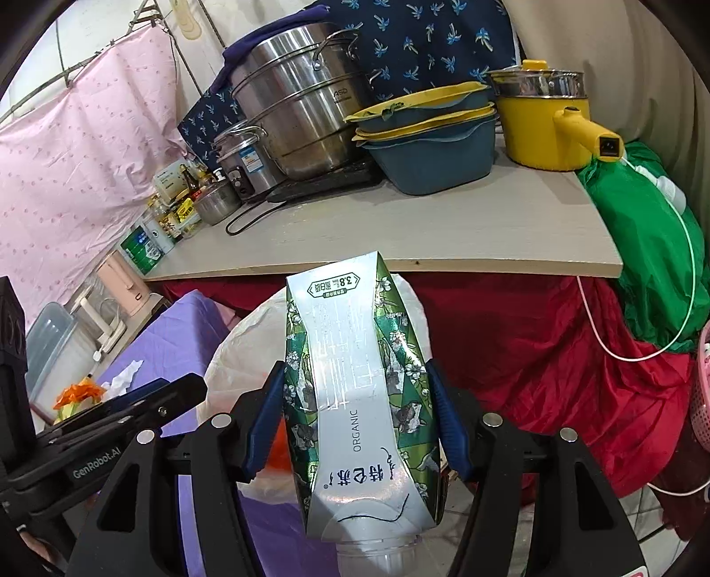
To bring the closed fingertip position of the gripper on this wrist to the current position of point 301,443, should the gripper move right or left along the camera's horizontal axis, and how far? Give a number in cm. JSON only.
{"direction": "left", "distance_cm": 2.2}

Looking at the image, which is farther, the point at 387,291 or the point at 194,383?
the point at 194,383

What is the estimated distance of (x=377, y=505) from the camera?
0.242ft

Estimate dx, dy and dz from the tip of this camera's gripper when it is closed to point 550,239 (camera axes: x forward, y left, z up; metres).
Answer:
(0.088, -0.189, 0.095)

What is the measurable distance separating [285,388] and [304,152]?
499 mm

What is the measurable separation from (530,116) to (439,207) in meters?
0.21

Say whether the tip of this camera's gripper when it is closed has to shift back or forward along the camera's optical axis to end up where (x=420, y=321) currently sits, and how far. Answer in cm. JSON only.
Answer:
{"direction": "forward", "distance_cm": 8.3}

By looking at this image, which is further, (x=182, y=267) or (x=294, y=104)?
(x=182, y=267)

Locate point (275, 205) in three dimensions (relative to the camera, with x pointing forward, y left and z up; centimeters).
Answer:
(65.3, 20.9, 23.8)

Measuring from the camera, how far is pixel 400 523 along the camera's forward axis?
69mm

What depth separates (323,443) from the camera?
0.295 feet

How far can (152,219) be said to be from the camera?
0.89m

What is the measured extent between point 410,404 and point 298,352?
4.9 centimetres

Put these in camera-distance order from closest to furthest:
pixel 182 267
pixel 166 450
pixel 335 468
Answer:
pixel 166 450, pixel 335 468, pixel 182 267

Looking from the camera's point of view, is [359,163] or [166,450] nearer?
[166,450]

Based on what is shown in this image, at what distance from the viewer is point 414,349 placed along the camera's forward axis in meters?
0.10

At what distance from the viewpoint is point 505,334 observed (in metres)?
0.43

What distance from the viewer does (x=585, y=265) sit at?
182 mm

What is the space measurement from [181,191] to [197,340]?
1048 mm

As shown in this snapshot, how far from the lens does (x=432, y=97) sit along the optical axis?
15.44 inches

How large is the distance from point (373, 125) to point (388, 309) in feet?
1.01

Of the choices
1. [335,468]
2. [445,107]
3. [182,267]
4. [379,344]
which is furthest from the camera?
[182,267]

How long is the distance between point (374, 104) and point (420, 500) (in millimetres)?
612

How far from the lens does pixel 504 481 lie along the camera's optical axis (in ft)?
0.16

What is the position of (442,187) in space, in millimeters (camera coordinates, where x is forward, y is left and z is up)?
(363, -123, 161)

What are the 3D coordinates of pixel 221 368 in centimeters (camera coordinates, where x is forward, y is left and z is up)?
(29.9, 16.5, -8.5)

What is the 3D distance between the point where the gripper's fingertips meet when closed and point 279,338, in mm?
256
